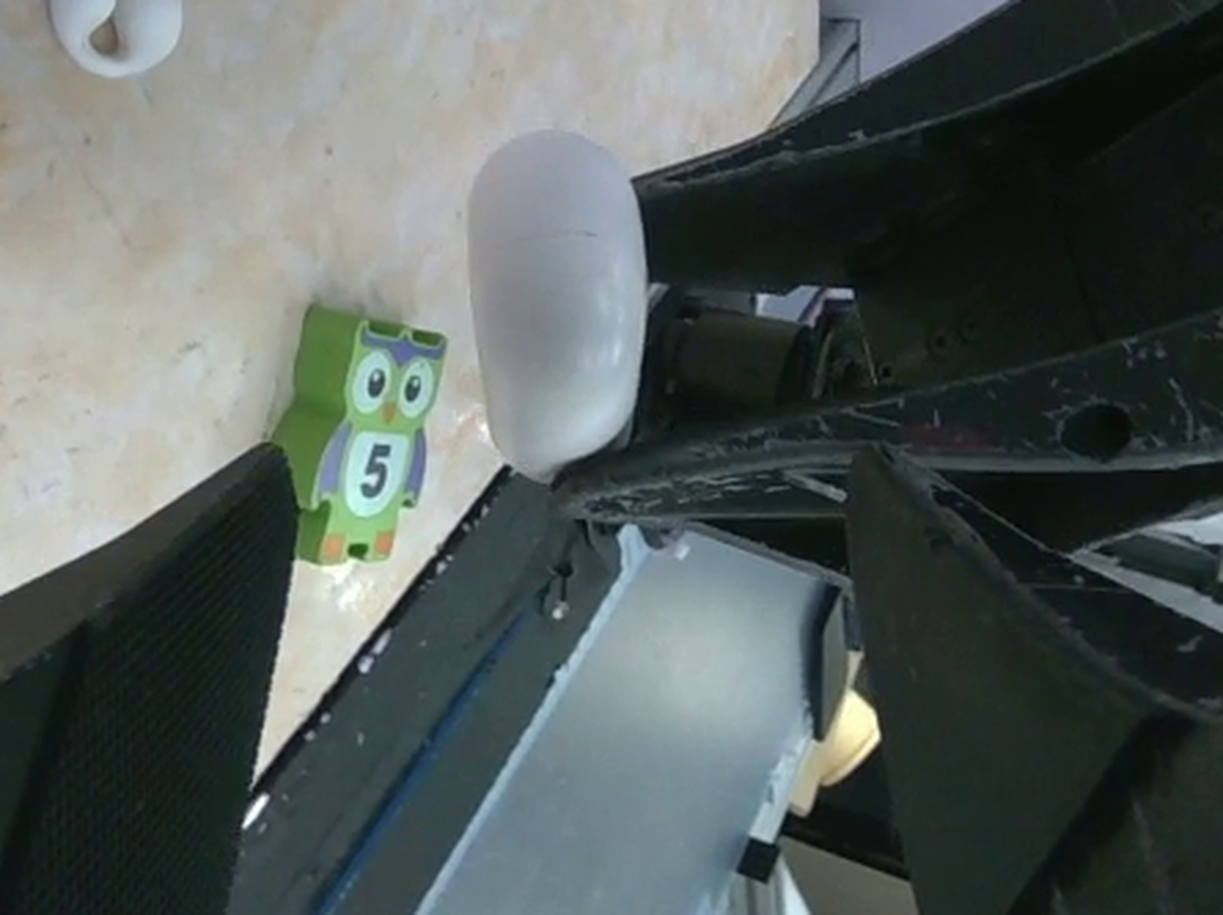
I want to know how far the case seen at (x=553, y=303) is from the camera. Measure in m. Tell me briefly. The distance from the camera to the case seen at (x=553, y=303) is 0.160 m.
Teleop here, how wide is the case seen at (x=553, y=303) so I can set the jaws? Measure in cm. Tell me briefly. The width of the case seen at (x=553, y=303) is 2.5 cm.
